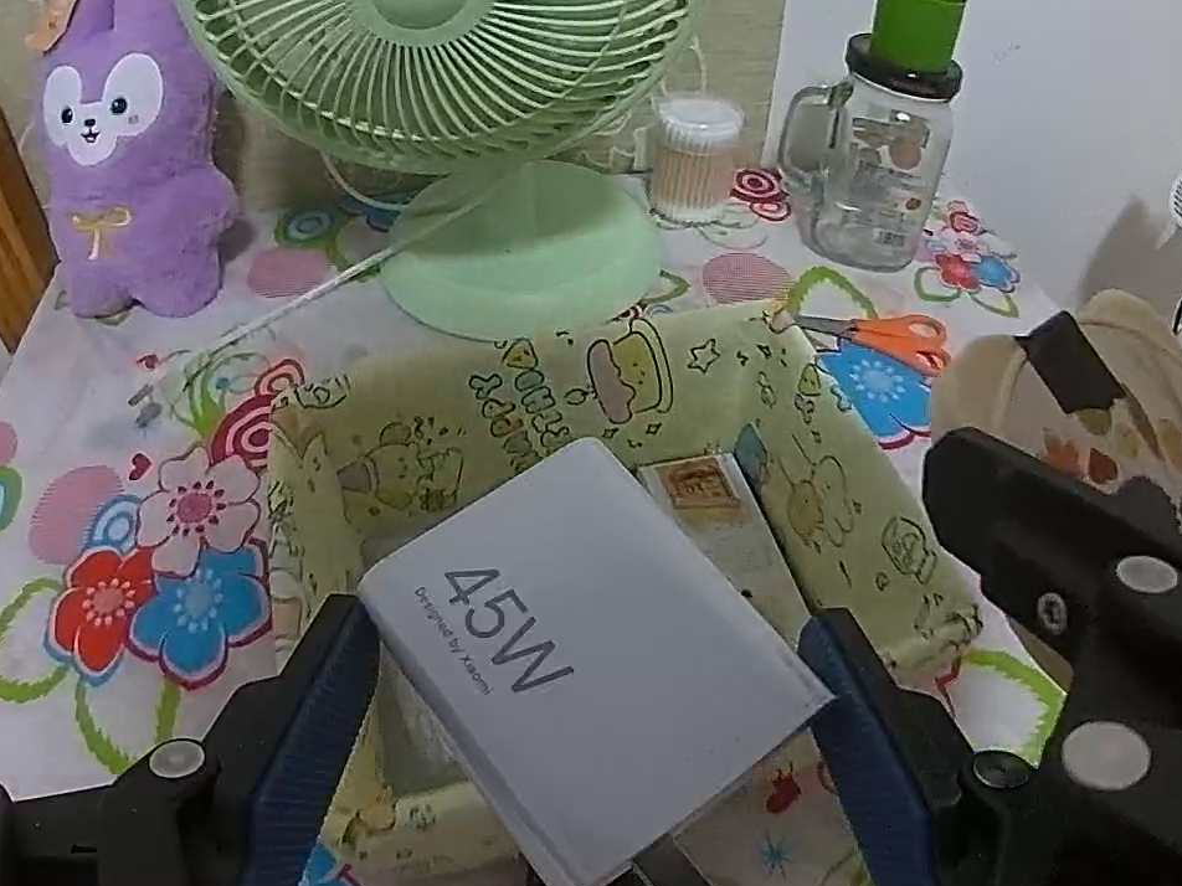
> Suppose the robot spins its wrist half a turn around the camera's viewing axis. Would the cotton-swab jar then appear left or right of the purple plush?
[A] left [B] right
A
> If the green desk fan were perfectly sharp in this shot, would any blur on the purple plush come from it being behind the focus or in front of the focus?
[A] behind the focus [B] in front of the focus
A
> If the cotton-swab jar and the purple plush were both pushed rightward across the camera's view, which of the cotton-swab jar or the purple plush would be in the lead?
[A] the purple plush [B] the cotton-swab jar
B
> A gripper starting at the camera moves straight at a fixed speed. Which of the green desk fan or the purple plush takes more time to reach?
[A] the purple plush [B] the green desk fan
A
